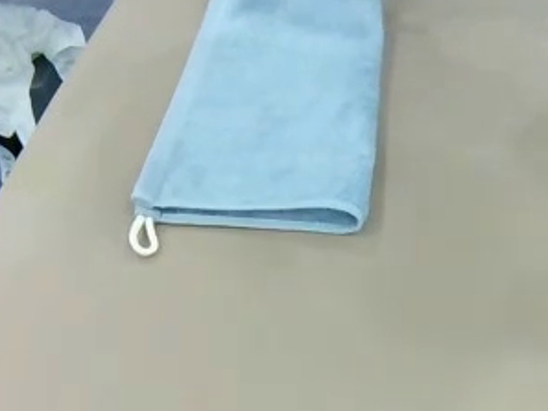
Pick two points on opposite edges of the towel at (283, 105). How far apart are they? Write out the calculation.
Physical size ~ 17.5 cm
Edges: (173, 98), (377, 111)
Size in the image = sqrt((377 - 173)**2 + (111 - 98)**2) = 204 px
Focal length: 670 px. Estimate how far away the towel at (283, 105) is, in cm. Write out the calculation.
Depth = focal length * physical size / size in the image = 670 * 17.5 / 204 = 57.5 cm
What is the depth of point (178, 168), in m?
0.504
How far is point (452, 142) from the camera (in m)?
0.532
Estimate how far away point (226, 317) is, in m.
0.427
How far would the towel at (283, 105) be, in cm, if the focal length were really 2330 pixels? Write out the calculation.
Depth = focal length * physical size / size in the image = 2330 * 17.5 / 204 = 199.9 cm
